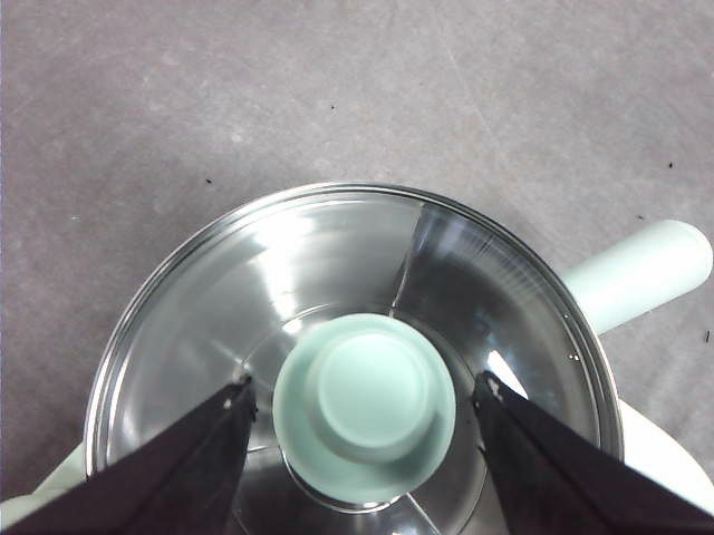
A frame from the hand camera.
[request] Tell me if the knob seen at (364, 404) is wider than 2 centimeters. True or false?
[reply] true
[request] What's the distance to the knob seen at (364, 404) from the camera position, in cm?
[reply] Roughly 11.5 centimeters.
